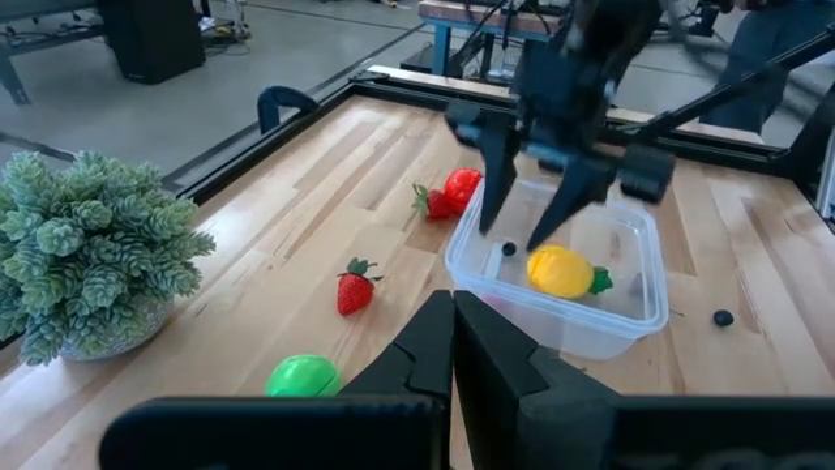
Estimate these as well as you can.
<question>Placing a thin print of this photo face up on a lightbox and looking down, which side would the yellow fruit at (564, 274) appear on: right or left?</question>
<answer>right</answer>
<question>Looking through the back of a transparency of this image, is the yellow fruit at (564, 274) on the left or right of the strawberry at (355, 293)?</question>
<answer>left</answer>
<question>If a visual-servo error is the bushy grey-green plant's pixel position minus the strawberry at (355, 293)'s, does the x part of that error point left or right?</question>
<answer>left</answer>
<question>If the arm reached for the image centre instead of the bushy grey-green plant, which way would it be off from the bushy grey-green plant, left or right?</question>
<answer>right</answer>
<question>Which side of the photo, top or bottom, should a crop start from so that the red tomato at (465, 176) disappears before the yellow fruit at (564, 274)?</question>
<answer>top</answer>
